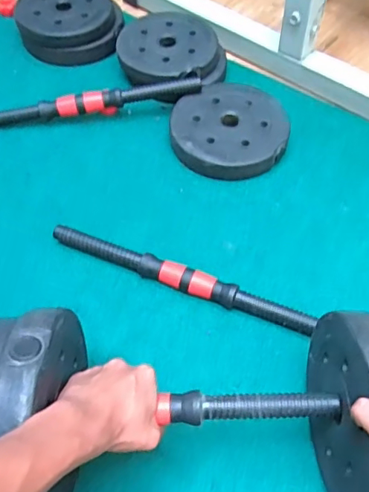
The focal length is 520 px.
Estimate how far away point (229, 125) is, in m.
0.824
